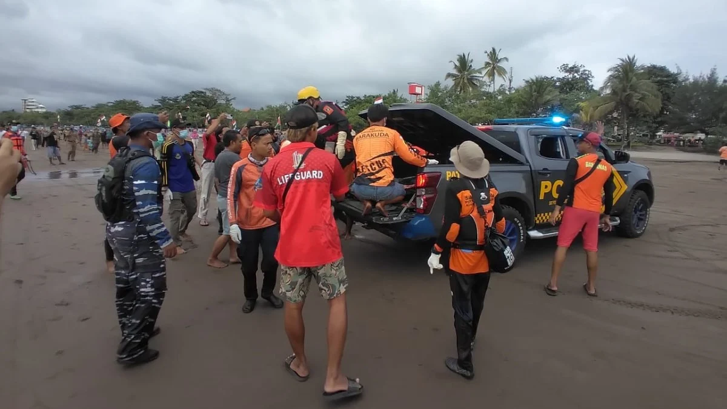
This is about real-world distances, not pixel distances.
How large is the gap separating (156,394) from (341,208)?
2.84 meters

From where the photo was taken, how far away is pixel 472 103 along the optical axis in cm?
3369

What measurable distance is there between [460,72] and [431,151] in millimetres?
50405

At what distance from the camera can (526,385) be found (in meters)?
2.87

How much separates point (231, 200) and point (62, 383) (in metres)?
1.87

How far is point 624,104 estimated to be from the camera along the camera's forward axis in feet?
140

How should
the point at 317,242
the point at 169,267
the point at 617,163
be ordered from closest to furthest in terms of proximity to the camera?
the point at 317,242, the point at 169,267, the point at 617,163

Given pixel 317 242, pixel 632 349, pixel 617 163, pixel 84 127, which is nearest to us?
pixel 317 242

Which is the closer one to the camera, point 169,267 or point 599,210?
point 599,210

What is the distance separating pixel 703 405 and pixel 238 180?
156 inches

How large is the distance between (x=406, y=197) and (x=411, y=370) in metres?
2.69

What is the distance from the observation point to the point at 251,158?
420cm

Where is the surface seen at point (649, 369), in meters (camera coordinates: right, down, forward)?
(2.09, 1.20, 3.07)

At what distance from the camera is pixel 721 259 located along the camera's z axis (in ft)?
18.5

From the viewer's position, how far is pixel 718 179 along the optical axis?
15.9 meters

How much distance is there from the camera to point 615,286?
4.70 m

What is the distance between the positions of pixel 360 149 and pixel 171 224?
9.50ft

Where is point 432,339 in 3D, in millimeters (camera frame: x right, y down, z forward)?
(575, 1119, 3490)

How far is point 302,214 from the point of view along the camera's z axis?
2.58 metres

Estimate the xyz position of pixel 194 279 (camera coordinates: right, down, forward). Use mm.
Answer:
(-1954, 867, 4863)

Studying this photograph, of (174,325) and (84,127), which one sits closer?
(174,325)

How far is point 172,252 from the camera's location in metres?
3.05

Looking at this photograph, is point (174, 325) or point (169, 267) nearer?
point (174, 325)
